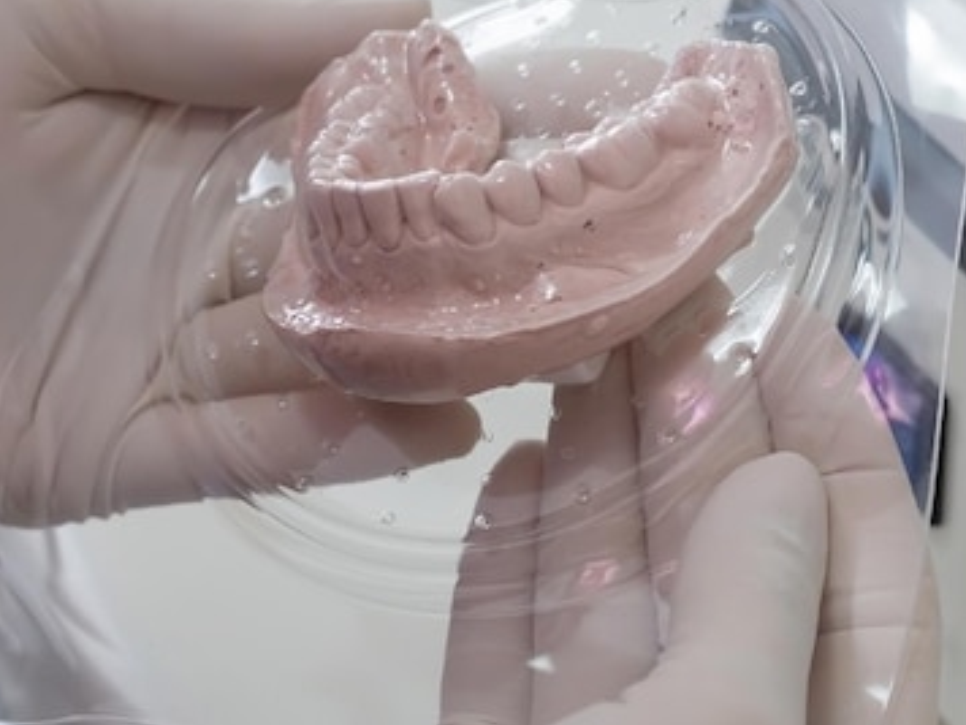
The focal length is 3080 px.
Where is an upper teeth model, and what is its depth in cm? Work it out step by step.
Pixel: (514, 213)
Opposite edges: (269, 278), (790, 126)
Apparent span = √((790 - 269)² + (278 - 126)²) = 543 px
True span ≈ 6.7 cm
Depth = focal length · true span / apparent span = 3080 · 6.7 / 543 = 38.0 cm
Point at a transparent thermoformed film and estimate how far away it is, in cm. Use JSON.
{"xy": [595, 397], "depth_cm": 38.7}
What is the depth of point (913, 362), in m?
0.38
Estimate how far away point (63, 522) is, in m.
0.41
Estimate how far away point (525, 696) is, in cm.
37.2
